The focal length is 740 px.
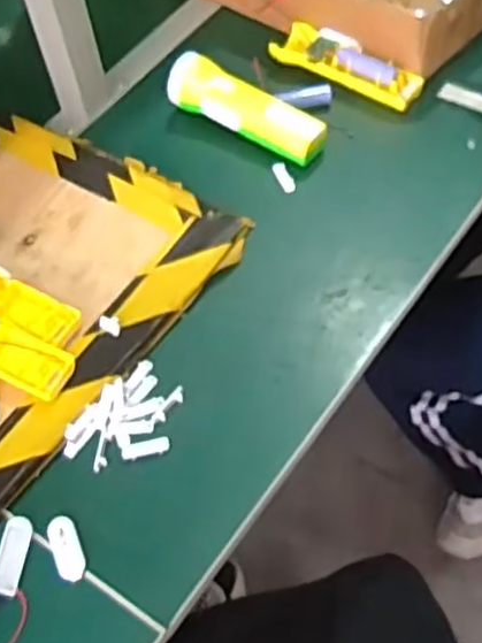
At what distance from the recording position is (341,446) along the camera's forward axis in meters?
1.31

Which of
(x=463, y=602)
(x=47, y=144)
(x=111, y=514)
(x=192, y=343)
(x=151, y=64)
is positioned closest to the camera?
(x=111, y=514)

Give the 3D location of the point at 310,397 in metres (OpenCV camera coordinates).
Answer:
(0.055, 0.062, 0.598)

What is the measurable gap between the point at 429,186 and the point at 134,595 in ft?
1.51

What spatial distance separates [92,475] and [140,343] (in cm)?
12.4

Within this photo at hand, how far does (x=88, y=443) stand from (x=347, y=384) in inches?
8.54

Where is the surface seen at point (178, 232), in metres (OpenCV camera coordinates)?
(-0.058, -0.081, 0.699)

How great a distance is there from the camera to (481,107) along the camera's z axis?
30.99 inches

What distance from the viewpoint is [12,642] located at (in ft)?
1.64

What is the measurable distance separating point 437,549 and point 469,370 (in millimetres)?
462

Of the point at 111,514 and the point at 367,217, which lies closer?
the point at 111,514

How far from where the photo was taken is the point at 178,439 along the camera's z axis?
58.5 centimetres

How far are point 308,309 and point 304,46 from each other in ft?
1.08

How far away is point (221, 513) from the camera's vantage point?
540 mm

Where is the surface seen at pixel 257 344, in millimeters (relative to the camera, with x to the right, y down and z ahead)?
(13, 20, 635)

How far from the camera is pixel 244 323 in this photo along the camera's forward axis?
0.65 meters

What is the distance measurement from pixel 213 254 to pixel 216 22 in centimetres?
34.9

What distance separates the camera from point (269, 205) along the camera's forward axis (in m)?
0.72

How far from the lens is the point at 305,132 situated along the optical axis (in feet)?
2.41

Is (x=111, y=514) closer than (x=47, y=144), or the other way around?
(x=111, y=514)

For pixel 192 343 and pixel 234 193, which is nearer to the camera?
pixel 192 343

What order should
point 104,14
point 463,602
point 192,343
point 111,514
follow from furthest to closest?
point 463,602
point 104,14
point 192,343
point 111,514

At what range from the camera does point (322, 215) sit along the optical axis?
2.354 feet
